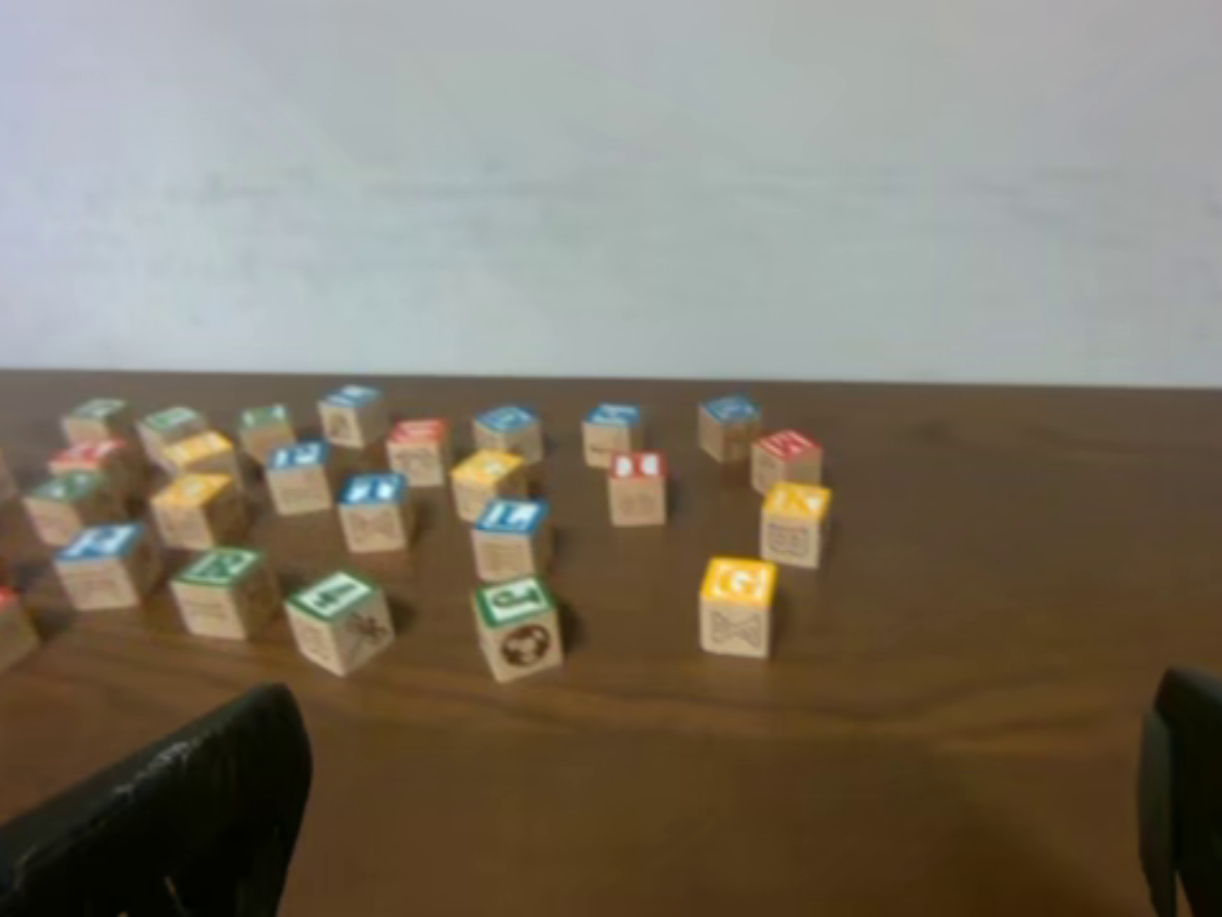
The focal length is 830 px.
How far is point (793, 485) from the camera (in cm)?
42.9
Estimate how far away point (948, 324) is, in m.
0.60
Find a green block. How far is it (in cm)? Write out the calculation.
Position in the image: (520, 599)
Edge pixels: (480, 609), (549, 593)
Size in pixels = sqrt((549 - 480)^2 + (609 - 593)^2) = 71 px
Actual size ≈ 3.0 cm
Distance from the camera = focal length * actual size / size in pixels = 830 * 3.0 / 71 = 35.1 cm
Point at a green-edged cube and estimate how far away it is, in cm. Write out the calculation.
Position in the image: (339, 612)
Edge pixels: (298, 646), (383, 600)
Size in pixels = sqrt((383 - 298)^2 + (646 - 600)^2) = 97 px
Actual size ≈ 4.1 cm
Distance from the camera = focal length * actual size / size in pixels = 830 * 4.1 / 97 = 35.1 cm
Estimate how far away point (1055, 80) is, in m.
0.52
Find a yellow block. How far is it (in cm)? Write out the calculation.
Position in the image: (739, 582)
Edge pixels: (705, 577), (773, 585)
Size in pixels = sqrt((773 - 705)^2 + (585 - 577)^2) = 68 px
Actual size ≈ 3.0 cm
Distance from the camera = focal length * actual size / size in pixels = 830 * 3.0 / 68 = 36.6 cm
